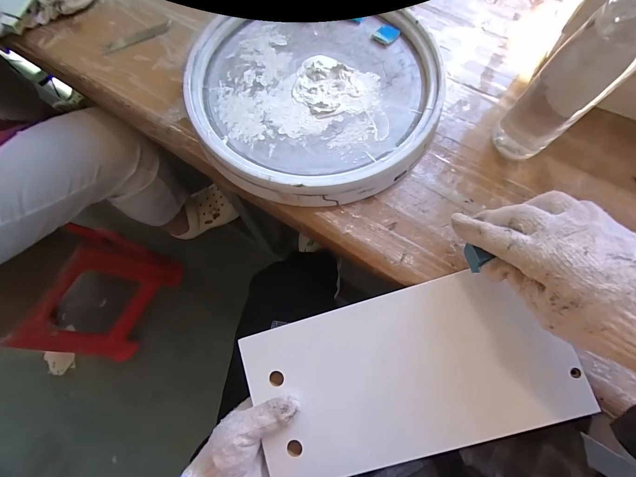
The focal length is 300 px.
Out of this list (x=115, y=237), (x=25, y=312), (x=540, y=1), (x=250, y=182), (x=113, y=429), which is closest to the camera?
(x=250, y=182)

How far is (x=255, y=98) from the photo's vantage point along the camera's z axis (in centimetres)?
35.0

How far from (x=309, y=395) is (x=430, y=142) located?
0.966 feet

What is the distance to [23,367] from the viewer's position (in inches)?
38.62

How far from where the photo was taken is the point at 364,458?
0.900ft

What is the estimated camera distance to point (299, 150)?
0.327 metres

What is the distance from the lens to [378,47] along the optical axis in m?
0.369

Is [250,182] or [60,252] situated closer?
[250,182]

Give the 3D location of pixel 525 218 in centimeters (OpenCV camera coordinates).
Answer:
(15.3, -1.5, 22.1)

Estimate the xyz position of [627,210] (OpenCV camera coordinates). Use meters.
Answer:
(0.331, -0.030, 0.321)

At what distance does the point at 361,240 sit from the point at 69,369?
3.935 feet

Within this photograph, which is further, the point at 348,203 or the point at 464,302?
the point at 348,203

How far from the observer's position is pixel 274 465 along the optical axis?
0.922 feet

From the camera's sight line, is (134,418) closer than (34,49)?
No

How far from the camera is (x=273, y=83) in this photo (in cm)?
35.6

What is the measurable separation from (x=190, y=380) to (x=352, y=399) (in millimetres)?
1034

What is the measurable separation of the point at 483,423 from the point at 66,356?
1253mm

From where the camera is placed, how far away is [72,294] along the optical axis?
41.21 inches

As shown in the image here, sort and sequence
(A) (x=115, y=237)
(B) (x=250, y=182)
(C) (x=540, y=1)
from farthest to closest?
(A) (x=115, y=237), (C) (x=540, y=1), (B) (x=250, y=182)

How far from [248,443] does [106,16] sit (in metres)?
0.580

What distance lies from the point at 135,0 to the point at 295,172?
391 mm

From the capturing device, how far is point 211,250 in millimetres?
1115

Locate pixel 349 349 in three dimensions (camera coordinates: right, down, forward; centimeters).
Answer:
(3.1, 11.0, 29.8)
